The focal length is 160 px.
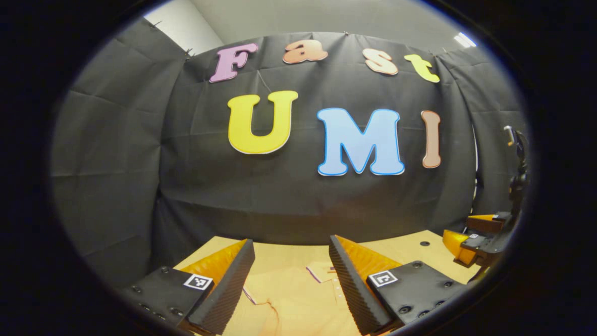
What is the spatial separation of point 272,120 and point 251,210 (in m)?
0.49

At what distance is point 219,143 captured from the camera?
0.73 m

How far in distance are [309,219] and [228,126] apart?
25.42 inches

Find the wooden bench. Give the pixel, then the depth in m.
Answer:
(411,250), 0.503 m

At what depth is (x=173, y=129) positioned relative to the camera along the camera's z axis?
0.75m

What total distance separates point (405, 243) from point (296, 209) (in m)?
0.59

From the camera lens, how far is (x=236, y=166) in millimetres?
713

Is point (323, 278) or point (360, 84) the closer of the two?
point (323, 278)

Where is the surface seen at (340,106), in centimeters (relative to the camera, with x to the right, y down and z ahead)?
(20.2, -32.9, 70.1)

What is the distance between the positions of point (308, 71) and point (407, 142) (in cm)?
67.8

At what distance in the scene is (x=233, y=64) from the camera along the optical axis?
2.631 feet

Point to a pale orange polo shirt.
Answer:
(290, 298)

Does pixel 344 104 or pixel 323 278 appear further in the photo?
pixel 344 104

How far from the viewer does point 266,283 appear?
386 millimetres

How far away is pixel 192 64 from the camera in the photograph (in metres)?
0.80

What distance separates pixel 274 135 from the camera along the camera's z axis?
726 millimetres

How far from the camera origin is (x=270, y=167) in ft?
2.32

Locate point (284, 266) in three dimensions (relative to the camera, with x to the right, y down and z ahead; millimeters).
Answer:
(-48, 418, 502)

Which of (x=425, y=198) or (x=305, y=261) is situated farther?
(x=425, y=198)
